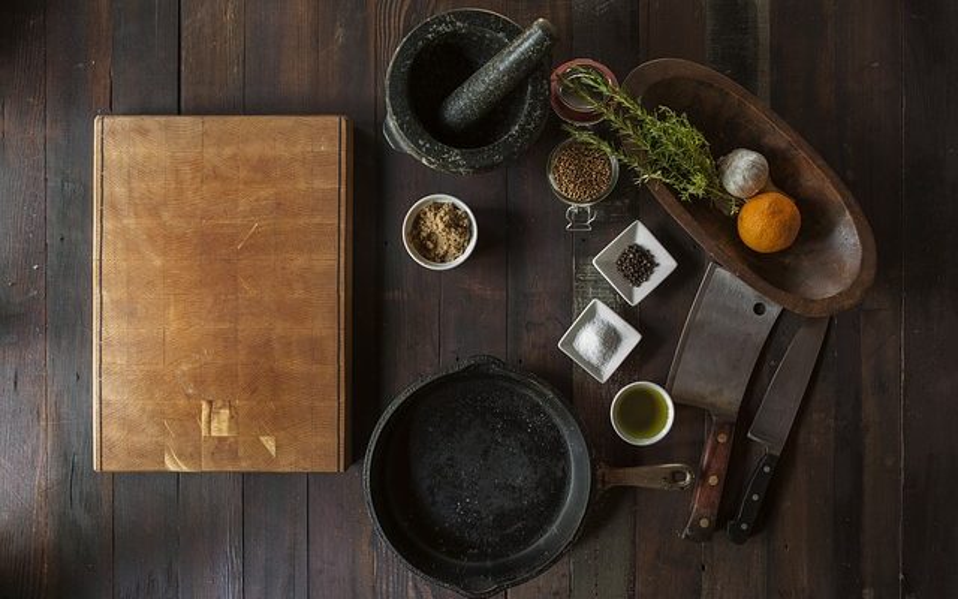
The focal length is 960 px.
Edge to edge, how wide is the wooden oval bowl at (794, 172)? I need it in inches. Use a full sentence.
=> Width-wise, the wooden oval bowl at (794, 172) comes in at 6.6 in.
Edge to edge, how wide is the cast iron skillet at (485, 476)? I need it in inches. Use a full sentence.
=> Width-wise, the cast iron skillet at (485, 476) comes in at 11.2 in.
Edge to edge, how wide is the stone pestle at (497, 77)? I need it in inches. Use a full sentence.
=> Width-wise, the stone pestle at (497, 77) comes in at 1.5 in.
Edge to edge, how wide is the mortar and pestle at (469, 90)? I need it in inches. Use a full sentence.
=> Width-wise, the mortar and pestle at (469, 90) comes in at 6.7 in.
